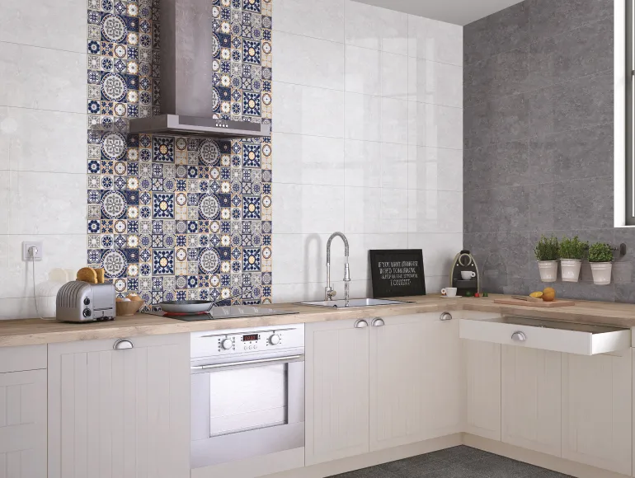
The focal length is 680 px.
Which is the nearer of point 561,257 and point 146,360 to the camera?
point 146,360

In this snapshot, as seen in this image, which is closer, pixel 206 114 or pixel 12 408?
pixel 12 408

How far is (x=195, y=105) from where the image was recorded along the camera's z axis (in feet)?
11.1

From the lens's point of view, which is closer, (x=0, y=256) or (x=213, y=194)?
(x=0, y=256)

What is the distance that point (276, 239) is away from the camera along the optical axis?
12.9 ft

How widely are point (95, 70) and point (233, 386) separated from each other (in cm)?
170

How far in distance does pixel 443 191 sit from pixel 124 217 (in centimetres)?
226

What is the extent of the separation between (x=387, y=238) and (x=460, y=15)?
5.28 feet

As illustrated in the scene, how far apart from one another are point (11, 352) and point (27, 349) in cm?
6

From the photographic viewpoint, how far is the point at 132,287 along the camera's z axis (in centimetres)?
346

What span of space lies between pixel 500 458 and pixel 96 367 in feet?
7.61

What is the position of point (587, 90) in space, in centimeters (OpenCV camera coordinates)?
(157, -87, 393)

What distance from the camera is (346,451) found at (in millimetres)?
3568

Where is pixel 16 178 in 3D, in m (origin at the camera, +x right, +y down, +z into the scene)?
(-1.40, -0.28, 3.15)

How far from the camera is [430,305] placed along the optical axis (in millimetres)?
3834

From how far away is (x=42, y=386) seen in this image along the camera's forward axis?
265 cm

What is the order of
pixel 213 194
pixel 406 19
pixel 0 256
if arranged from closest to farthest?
pixel 0 256, pixel 213 194, pixel 406 19

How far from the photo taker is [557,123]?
4121 mm

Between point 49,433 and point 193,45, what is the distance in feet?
6.35

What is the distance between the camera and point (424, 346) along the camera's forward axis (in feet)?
12.6

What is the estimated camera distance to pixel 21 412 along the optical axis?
262cm

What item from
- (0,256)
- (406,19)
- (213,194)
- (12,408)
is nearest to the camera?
(12,408)

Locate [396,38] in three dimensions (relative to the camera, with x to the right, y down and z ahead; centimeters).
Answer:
(52, -133, 447)
